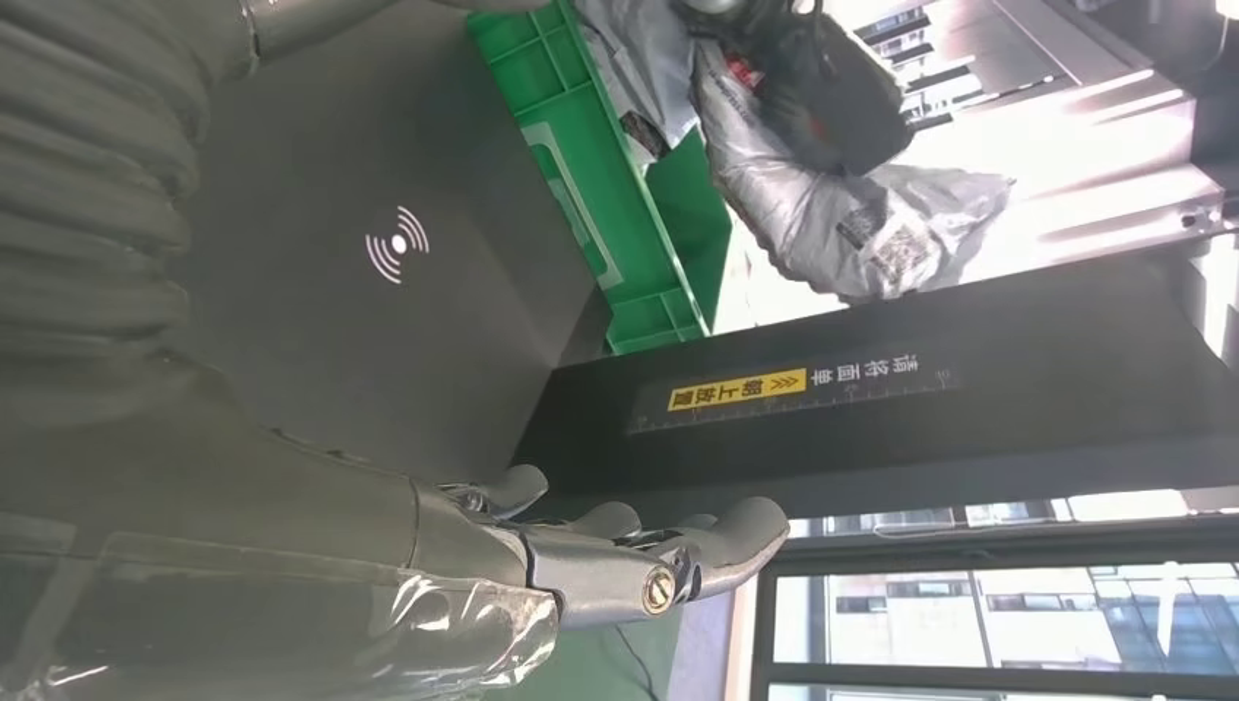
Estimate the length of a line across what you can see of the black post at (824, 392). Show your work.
Actual span ≈ 40.6 cm
Edge pixels: (533, 414), (1222, 362)
Apparent span = √((1222 − 533)² + (414 − 362)²) = 691 px
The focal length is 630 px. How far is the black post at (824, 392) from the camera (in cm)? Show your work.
Depth = focal length × actual span ÷ apparent span = 630 × 40.6 ÷ 691 = 37.0 cm
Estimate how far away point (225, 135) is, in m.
0.314
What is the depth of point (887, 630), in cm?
283.3
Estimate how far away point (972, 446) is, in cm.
31.6
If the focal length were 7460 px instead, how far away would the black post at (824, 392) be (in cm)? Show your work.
Depth = focal length × actual span ÷ apparent span = 7460 × 40.6 ÷ 691 = 438.3 cm
